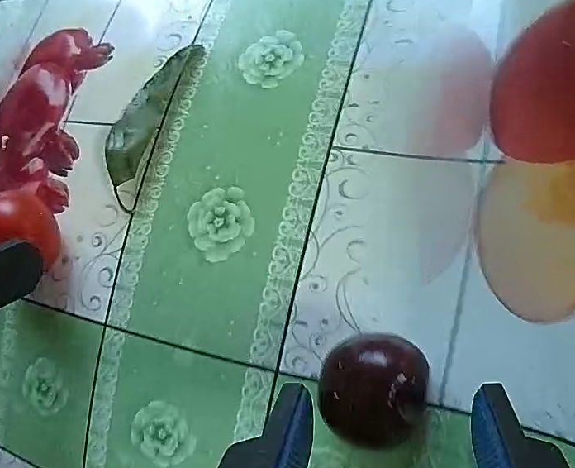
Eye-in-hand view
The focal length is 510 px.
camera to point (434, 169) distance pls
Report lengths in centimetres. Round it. 14 cm
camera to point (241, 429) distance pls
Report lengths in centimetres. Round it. 14 cm
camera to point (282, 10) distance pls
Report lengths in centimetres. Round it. 17 cm
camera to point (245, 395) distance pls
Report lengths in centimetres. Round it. 14 cm
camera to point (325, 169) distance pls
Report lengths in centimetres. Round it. 15 cm
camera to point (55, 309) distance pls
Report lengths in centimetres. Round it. 17 cm
